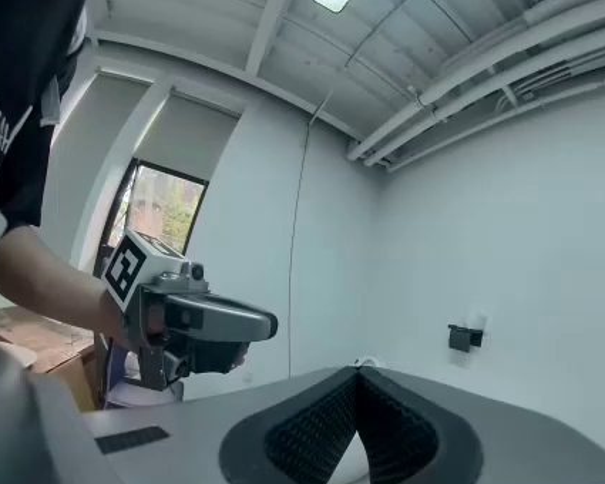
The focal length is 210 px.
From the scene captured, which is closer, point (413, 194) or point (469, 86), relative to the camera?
point (469, 86)

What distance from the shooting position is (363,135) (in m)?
1.928

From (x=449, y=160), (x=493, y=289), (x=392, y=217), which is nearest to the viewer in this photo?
(x=493, y=289)

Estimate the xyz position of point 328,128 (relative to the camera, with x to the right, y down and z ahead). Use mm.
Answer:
(220, -1153, 2081)

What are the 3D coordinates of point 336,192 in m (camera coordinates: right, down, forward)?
(0.310, -0.467, 2.003)

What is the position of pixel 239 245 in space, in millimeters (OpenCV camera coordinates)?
(-474, 24, 1661)

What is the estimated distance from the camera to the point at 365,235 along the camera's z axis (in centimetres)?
203.5

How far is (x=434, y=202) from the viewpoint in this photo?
1452 mm

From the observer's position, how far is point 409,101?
1.605 metres

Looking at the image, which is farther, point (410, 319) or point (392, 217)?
point (392, 217)

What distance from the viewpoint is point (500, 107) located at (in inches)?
37.95

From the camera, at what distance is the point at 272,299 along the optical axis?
1.682 metres

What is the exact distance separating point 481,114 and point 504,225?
995 millimetres

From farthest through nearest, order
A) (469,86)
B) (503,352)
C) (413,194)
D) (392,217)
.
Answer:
1. (392,217)
2. (413,194)
3. (469,86)
4. (503,352)

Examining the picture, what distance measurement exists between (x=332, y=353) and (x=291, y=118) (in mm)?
2197

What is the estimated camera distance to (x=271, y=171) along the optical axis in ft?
5.987

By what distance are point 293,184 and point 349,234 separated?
2.208ft

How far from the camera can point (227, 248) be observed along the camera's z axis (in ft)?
5.343

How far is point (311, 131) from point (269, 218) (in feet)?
3.170

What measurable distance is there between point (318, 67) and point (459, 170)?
4.640 feet

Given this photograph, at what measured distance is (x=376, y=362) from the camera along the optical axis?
113.7cm

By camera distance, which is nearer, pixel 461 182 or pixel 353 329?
pixel 461 182

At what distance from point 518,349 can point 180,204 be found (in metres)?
2.442
